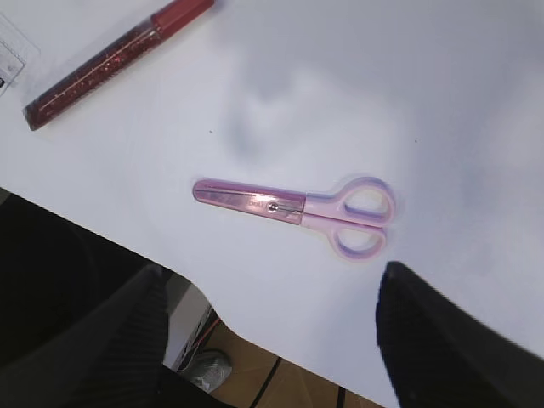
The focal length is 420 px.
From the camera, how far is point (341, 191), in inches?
9.8
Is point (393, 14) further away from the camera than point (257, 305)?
no
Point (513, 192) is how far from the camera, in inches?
9.5
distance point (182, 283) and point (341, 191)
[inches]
21.0
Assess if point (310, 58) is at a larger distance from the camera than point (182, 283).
no
